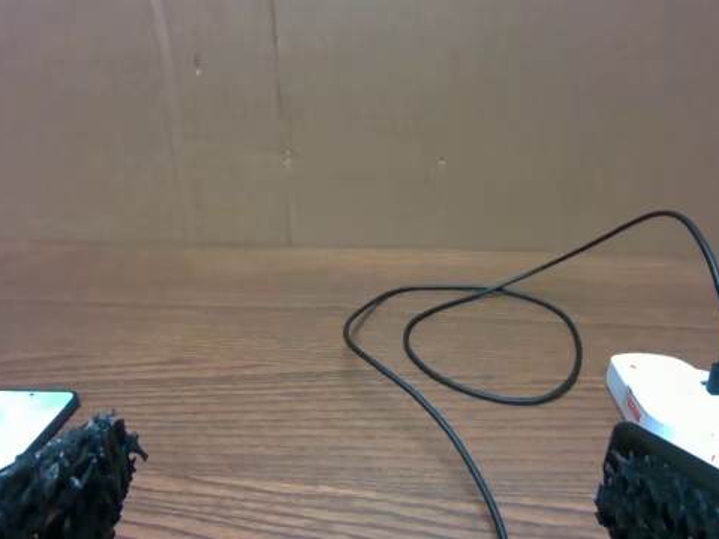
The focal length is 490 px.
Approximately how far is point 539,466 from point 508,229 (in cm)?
35.6

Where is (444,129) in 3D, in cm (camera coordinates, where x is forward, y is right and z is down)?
(57.1, 10.1, -16.6)

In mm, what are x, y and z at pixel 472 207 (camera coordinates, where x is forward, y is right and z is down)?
(605, 142, -78)

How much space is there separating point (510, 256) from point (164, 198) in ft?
1.507

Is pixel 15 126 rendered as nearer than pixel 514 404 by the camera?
No

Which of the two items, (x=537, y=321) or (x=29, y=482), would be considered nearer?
(x=29, y=482)

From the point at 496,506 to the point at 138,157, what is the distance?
58.2 cm

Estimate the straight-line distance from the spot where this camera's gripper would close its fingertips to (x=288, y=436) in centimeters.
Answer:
26.9

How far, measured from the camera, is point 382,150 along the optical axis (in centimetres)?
59.1

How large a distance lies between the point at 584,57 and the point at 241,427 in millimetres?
507

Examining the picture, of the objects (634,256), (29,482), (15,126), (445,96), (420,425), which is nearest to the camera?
(29,482)

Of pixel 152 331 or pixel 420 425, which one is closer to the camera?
pixel 420 425

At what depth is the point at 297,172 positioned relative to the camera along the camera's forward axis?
0.616 m

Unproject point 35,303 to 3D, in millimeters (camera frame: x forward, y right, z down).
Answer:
(535, -353, 37)

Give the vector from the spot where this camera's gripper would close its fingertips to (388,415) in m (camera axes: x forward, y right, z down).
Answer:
(0.265, 0.020, 0.074)

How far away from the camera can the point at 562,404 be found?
363mm

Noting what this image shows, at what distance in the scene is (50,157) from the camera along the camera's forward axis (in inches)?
25.63

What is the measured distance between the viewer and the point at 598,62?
0.519 m

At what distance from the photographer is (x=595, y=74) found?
52.5 cm

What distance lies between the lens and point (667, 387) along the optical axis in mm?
298

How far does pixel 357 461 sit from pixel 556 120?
44.0cm

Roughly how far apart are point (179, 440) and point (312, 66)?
16.66 inches

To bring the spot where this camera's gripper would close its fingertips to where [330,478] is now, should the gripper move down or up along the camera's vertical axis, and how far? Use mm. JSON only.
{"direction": "down", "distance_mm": 99}

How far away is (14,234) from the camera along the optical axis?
2.322 feet

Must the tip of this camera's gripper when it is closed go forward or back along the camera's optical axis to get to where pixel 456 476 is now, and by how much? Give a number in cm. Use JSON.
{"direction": "forward", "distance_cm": 21.4}

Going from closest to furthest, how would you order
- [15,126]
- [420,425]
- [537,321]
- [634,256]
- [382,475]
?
[382,475] < [420,425] < [537,321] < [634,256] < [15,126]

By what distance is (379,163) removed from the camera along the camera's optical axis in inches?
23.55
